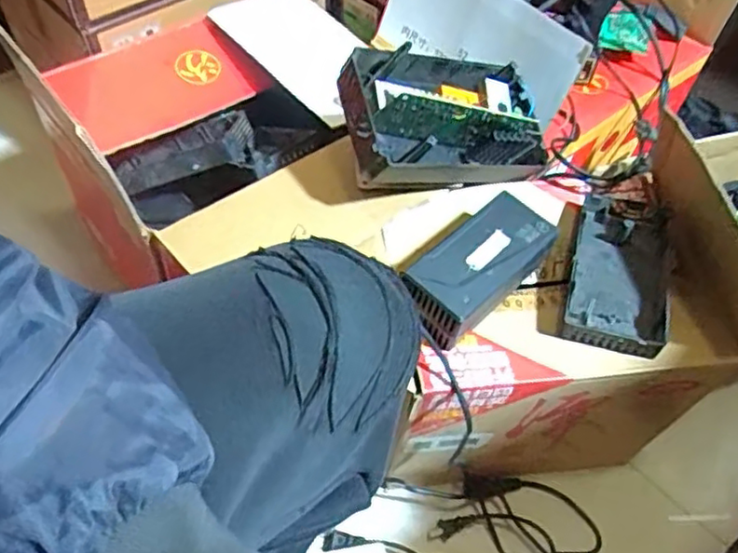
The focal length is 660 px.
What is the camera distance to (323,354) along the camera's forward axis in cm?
32.5

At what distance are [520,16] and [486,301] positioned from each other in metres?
0.32

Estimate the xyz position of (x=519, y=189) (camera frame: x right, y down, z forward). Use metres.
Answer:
(0.162, -0.094, 0.707)

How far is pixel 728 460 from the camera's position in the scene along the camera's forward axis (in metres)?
0.93

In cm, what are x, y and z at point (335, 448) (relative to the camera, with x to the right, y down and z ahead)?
(-1.7, 8.7, 33.3)

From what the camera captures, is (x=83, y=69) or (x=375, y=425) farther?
(x=83, y=69)

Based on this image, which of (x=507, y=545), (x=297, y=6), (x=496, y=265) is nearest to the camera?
(x=496, y=265)

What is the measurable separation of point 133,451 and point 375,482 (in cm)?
17.1

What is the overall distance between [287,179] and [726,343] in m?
0.46

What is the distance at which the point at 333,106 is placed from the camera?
0.76 meters

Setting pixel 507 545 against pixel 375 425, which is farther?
pixel 507 545

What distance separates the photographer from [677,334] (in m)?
0.63

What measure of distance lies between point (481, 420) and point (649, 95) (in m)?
0.48

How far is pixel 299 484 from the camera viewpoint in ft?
1.08

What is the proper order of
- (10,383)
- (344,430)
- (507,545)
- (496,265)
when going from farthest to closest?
(507,545) → (496,265) → (344,430) → (10,383)

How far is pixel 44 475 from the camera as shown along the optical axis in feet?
0.77

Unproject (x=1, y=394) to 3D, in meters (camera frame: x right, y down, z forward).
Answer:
(-0.140, 0.045, 0.250)

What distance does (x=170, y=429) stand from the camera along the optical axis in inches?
10.26

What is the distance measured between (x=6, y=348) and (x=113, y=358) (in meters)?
0.04

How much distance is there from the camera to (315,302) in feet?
1.09

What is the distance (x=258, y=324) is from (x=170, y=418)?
3.03 inches

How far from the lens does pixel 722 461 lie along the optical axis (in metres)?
0.93

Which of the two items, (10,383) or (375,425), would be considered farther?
(375,425)
